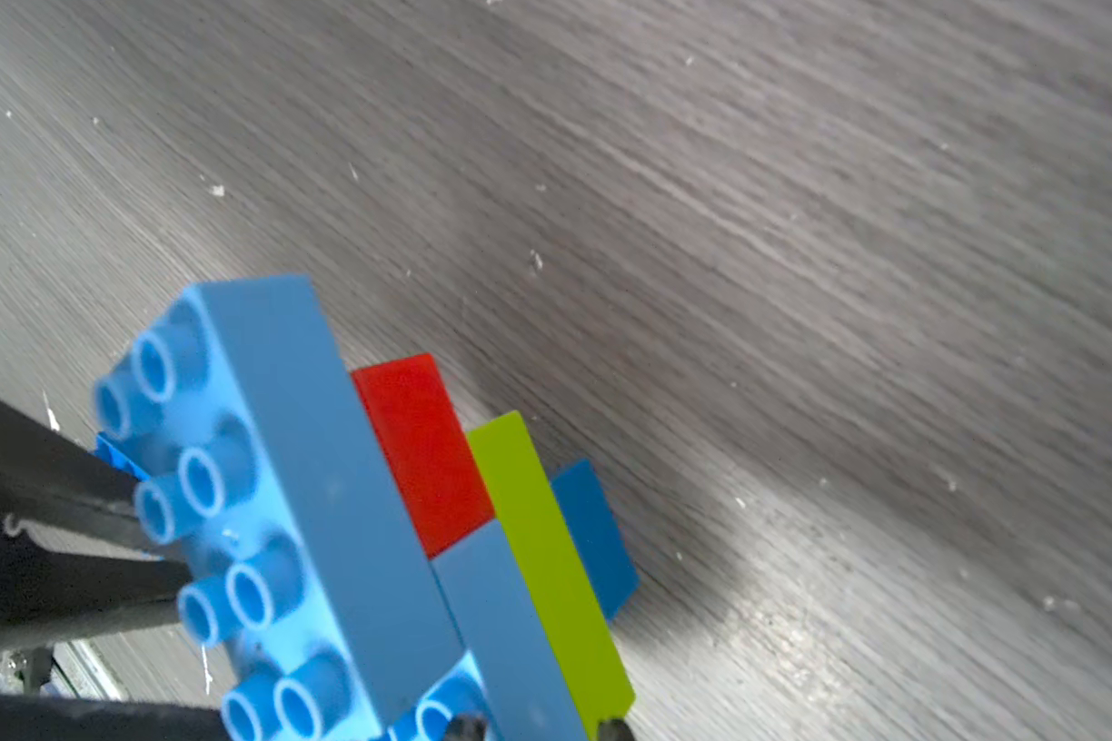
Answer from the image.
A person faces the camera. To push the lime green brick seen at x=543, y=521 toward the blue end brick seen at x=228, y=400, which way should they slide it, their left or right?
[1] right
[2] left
[1] right
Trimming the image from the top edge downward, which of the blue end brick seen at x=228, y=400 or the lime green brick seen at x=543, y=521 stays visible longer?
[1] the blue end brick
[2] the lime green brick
[2] the lime green brick
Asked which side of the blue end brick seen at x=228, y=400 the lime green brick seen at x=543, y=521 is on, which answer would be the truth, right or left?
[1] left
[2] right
[2] right
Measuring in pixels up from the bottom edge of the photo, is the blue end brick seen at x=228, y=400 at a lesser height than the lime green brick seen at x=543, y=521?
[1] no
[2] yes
[1] no
